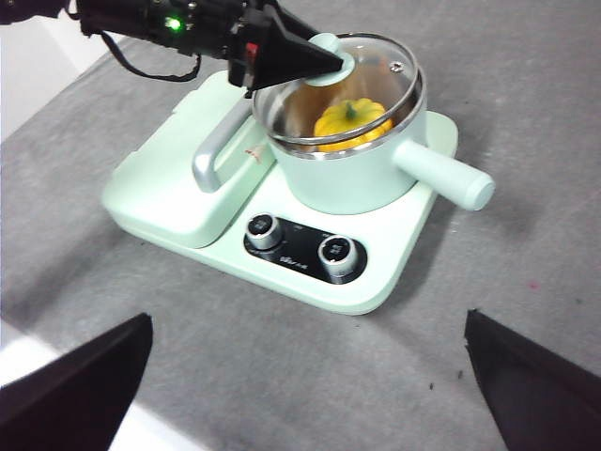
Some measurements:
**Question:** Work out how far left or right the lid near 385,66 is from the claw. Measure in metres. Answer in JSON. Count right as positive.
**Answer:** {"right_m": 0.073}

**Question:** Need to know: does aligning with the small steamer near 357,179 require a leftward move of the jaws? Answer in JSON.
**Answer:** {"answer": false}

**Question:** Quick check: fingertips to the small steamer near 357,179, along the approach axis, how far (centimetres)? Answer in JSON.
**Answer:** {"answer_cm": 26.5}

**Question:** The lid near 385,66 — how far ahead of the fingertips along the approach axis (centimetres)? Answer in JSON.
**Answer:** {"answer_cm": 32.2}

